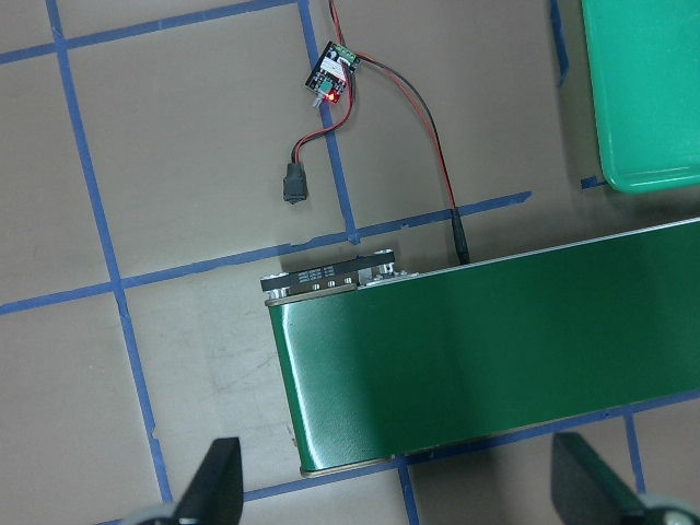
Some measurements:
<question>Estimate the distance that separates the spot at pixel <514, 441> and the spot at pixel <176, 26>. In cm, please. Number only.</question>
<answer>53.5</answer>
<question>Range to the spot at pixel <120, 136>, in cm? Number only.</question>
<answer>49.7</answer>
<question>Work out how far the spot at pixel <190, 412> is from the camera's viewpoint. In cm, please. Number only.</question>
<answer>51.1</answer>
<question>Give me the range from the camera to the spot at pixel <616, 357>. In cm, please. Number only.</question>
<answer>44.7</answer>
